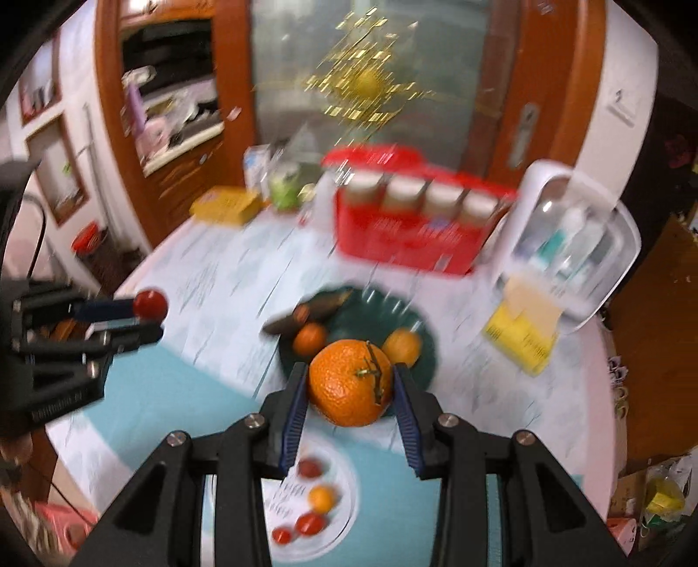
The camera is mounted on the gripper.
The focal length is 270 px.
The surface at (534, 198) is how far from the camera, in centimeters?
~32.4 centimeters
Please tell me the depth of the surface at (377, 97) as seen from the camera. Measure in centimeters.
~45.5 centimeters
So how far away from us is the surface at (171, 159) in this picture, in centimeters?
~106.9 centimeters
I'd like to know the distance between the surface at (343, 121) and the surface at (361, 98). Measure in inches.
~3.1 inches
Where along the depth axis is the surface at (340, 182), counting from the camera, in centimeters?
~40.9 centimeters
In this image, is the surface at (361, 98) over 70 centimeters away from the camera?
nope
